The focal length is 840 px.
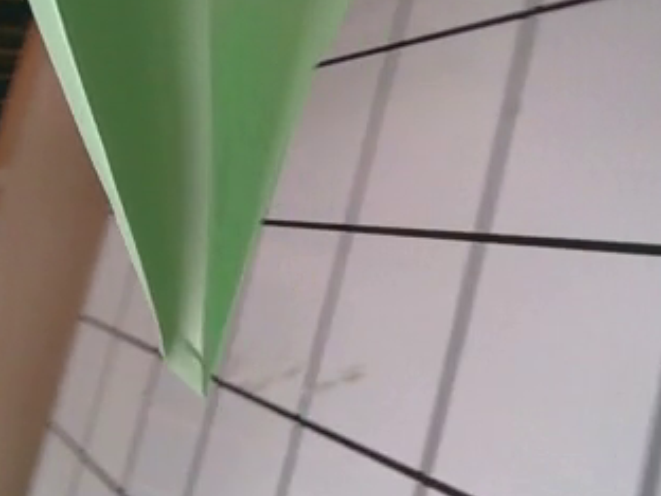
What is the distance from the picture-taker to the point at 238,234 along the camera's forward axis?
171 millimetres

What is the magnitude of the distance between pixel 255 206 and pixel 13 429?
2.273 ft

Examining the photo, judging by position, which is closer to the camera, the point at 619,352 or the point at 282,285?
the point at 619,352

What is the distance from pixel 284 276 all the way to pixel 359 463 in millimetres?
131

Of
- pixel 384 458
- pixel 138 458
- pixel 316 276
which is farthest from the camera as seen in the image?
pixel 138 458

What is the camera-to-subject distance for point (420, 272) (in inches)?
14.76

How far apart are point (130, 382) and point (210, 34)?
0.51m

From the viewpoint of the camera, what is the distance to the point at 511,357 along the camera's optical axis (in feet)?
1.04

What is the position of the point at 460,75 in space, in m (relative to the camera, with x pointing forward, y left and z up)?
(0.387, -0.060, 0.080)

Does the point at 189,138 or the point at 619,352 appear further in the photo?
the point at 619,352

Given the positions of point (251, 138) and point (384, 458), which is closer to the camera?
point (251, 138)

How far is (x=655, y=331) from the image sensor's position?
0.27 metres

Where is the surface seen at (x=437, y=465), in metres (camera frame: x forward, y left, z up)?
(0.335, -0.042, -0.085)

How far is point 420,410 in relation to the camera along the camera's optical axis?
352mm

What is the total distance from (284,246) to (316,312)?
0.197 ft

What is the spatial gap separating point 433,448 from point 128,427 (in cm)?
32.9

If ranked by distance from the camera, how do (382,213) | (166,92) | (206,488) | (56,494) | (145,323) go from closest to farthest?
(166,92)
(382,213)
(206,488)
(145,323)
(56,494)

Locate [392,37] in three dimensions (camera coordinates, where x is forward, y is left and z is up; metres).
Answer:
(0.444, -0.033, 0.113)

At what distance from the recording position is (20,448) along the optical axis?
2.569ft

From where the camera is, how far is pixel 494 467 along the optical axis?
0.31m

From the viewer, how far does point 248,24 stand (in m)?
0.16

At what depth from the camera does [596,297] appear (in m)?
0.29

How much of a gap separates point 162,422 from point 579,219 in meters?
0.35
